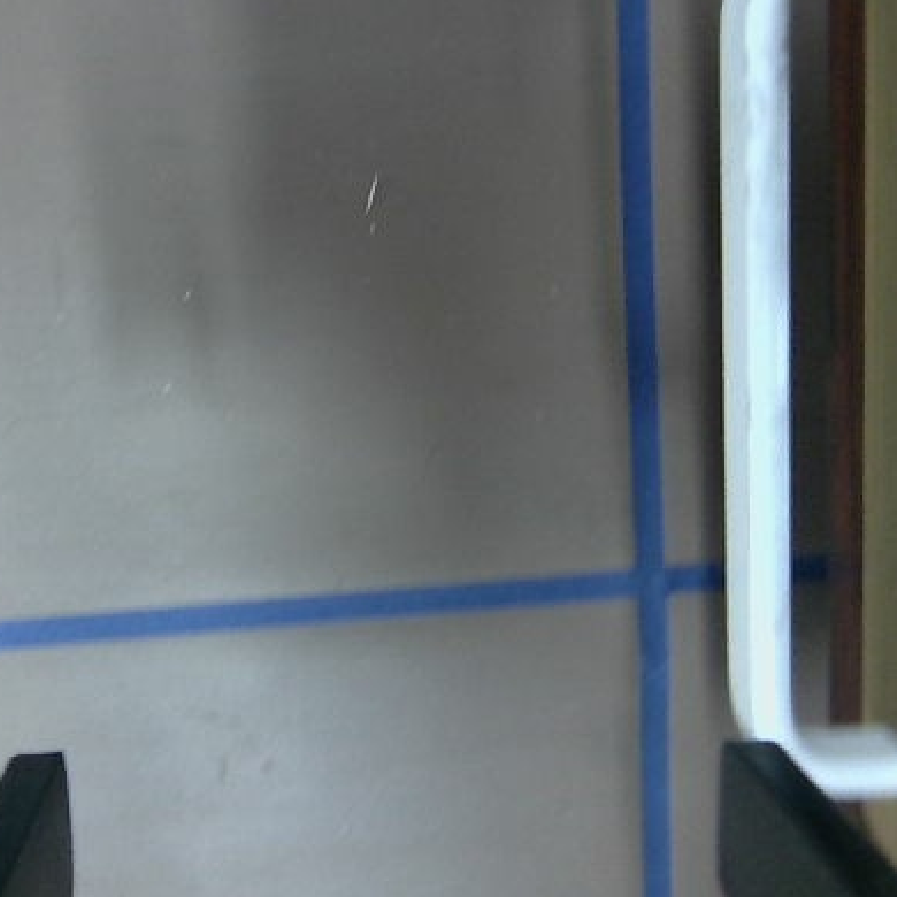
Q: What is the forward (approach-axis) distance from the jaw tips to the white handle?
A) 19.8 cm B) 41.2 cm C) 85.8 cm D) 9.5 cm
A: D
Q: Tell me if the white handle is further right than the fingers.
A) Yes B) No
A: A
